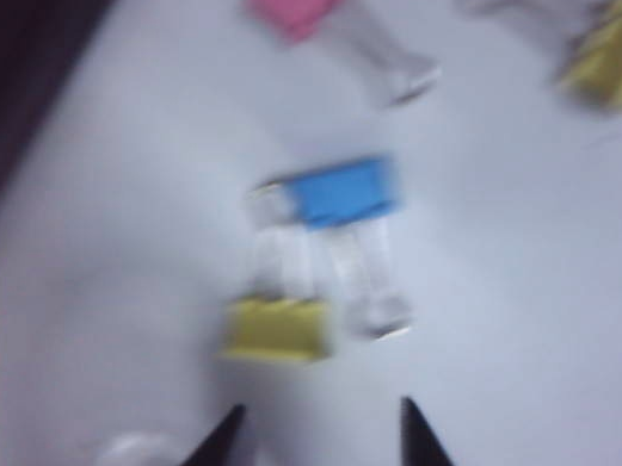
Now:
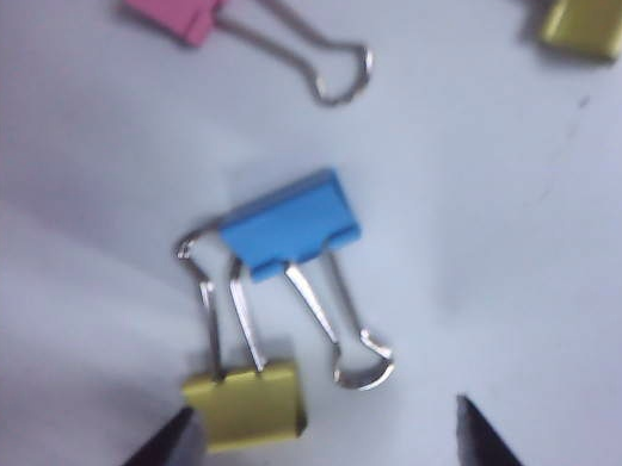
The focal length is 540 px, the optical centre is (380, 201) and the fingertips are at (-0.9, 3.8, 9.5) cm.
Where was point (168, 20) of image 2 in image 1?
[283, 15]
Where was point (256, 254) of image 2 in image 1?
[311, 209]
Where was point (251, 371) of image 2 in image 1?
[287, 302]
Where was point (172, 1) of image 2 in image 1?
[289, 1]
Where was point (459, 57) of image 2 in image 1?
[499, 86]
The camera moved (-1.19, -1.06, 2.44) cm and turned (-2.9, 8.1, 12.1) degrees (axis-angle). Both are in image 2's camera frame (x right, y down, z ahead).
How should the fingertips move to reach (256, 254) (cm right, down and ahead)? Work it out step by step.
Match in image 1: (311, 209)
Lens distortion: small
Corrected for the turn = (311, 209) rotated by (2.9, -8.1, -12.1) degrees = (232, 205)
Disparity in y = 205 - 254 = -49 px
Pixels from centre = 205 - 201 = 4 px
Depth = (focal length * move down - pixels from centre * move ahead) / disparity = (540 * (-1.06) - 4 * 2.44) / (-49) = (-572.4 - 9.76) / (-49) = -582.16 / (-49) = 11.9 cm
Right of the camera = (x - centre x) * depth / focal length = (256 - 380) * 11.9 / 540 = -2.7 cm
Down from the camera = (y - centre y) * depth / focal length = (254 - 201) * 11.9 / 540 = 1.2 cm
From the fingertips = (right, down, depth) - fingertips = (-2.7, 1.2, 11.9) - (-0.9, 3.8, 9.5) = (-1.8, -2.6, 2.4) cm
Between the fingers? no
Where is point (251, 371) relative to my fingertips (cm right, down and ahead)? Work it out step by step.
Match in image 1: (287, 302)
Lens distortion: small
Corrected for the turn = (287, 302) rotated by (2.9, -8.1, -12.1) degrees = (229, 303)
Disparity in y = 303 - 371 = -68 px
Pixels from centre = 303 - 201 = 102 px
Depth = (focal length * move down - pixels from centre * move ahead) / disparity = (540 * (-1.06) - 102 * 2.44) / (-68) = (-572.4 - 248.88) / (-68) = -821.28 / (-68) = 12.1 cm
Right of the camera = (x - centre x) * depth / focal length = (251 - 380) * 12.1 / 540 = -2.9 cm
Down from the camera = (y - centre y) * depth / focal length = (371 - 201) * 12.1 / 540 = 3.8 cm
From the fingertips = (right, down, depth) - fingertips = (-2.9, 3.8, 12.1) - (-0.9, 3.8, 9.5) = (-2.0, 0.0, 2.6) cm
Between the fingers? no
